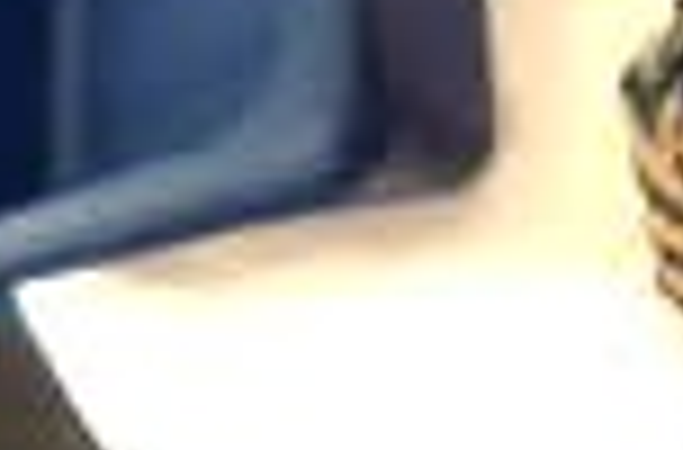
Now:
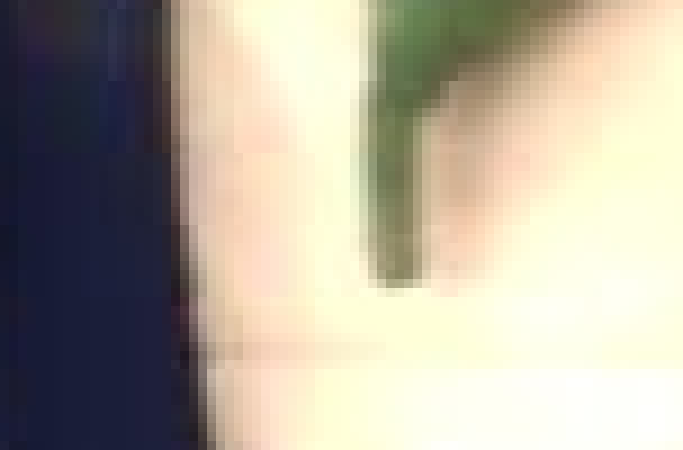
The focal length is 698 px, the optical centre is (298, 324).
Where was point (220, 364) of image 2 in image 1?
out of view
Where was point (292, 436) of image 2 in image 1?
out of view
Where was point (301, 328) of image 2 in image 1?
out of view
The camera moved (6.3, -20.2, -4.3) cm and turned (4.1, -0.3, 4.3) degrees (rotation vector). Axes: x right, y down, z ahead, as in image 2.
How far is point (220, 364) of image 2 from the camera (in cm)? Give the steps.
In image 1: out of view, so can't triangulate
Depth ≈ 22.9 cm
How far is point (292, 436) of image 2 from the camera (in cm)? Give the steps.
In image 1: out of view, so can't triangulate
Depth ≈ 21.3 cm
